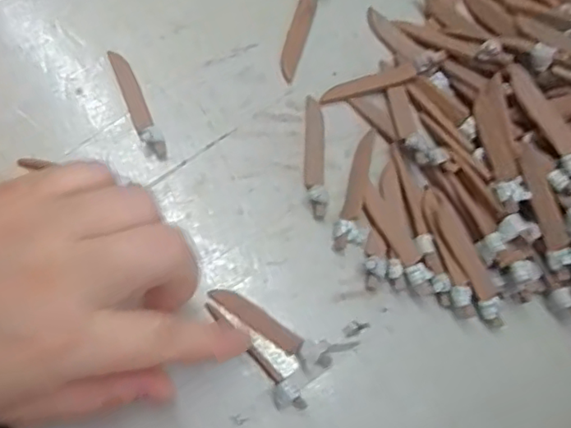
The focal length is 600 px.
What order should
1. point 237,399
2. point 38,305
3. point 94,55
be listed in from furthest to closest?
point 94,55
point 237,399
point 38,305

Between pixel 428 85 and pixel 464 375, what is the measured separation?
0.133 meters

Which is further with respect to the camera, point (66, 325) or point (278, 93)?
point (278, 93)

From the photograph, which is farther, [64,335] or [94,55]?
[94,55]

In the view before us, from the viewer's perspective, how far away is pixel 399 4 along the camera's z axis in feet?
1.028

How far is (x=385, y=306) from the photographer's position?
0.908ft

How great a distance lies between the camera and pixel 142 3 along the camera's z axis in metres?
0.295

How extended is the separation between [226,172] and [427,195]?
3.64 inches

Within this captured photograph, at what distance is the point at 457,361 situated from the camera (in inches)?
10.82

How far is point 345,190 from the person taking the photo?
0.943 feet

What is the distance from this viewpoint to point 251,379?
258 mm

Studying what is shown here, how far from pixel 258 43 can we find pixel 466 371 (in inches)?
7.06

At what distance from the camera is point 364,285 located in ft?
0.912

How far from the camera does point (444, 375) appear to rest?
0.896 ft

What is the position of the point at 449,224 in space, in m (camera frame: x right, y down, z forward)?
(0.070, 0.005, 0.278)

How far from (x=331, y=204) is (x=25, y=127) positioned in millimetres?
149

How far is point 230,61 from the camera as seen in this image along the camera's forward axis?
0.295 meters

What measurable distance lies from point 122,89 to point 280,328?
0.443ft

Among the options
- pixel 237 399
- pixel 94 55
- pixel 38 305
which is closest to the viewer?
pixel 38 305

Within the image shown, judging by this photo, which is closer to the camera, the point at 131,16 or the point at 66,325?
the point at 66,325

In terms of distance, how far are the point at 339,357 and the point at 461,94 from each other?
134 millimetres

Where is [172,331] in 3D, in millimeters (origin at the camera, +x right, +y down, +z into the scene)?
(-41, 42, 210)

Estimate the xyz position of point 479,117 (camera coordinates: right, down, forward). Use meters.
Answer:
(0.085, -0.043, 0.289)
